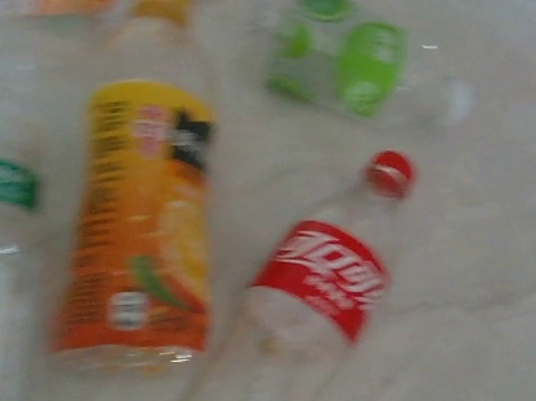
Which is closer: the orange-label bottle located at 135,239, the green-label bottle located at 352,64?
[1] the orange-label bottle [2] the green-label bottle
1
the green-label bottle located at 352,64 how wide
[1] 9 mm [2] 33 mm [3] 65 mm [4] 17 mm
3
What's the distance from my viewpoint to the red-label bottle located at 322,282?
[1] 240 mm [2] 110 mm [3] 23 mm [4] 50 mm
1
